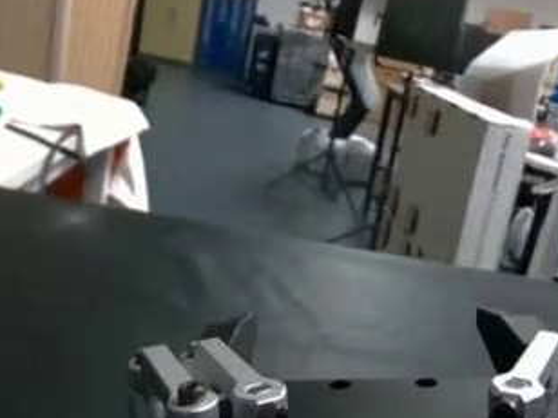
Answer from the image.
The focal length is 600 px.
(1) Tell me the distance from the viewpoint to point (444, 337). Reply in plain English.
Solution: I'd estimate 495 mm.
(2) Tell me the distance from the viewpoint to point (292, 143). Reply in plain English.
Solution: I'd estimate 4592 mm.
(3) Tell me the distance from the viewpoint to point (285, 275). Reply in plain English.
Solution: I'd estimate 552 mm.
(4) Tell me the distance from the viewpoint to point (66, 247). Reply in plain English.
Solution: I'd estimate 537 mm.
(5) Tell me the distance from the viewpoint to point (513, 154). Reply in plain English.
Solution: I'd estimate 1305 mm.
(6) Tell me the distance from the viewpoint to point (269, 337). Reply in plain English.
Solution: I'd estimate 453 mm.
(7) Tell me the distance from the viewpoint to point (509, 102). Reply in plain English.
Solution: Point (509, 102) sits about 2482 mm away.
